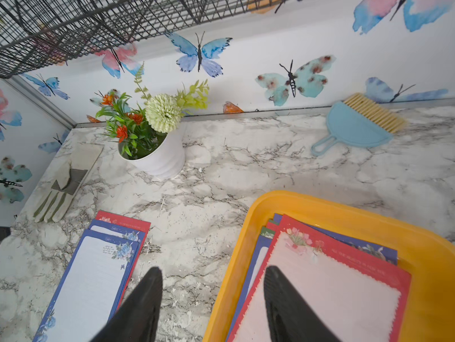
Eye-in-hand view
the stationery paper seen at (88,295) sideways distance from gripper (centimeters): 24.8 to the left
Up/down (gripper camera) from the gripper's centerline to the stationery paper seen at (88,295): down
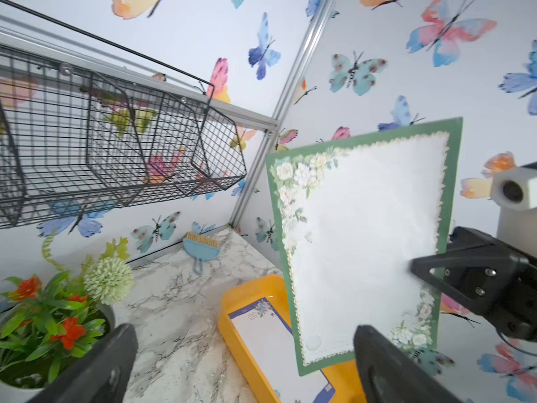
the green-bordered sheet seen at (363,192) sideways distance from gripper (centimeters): 11.0 to the right
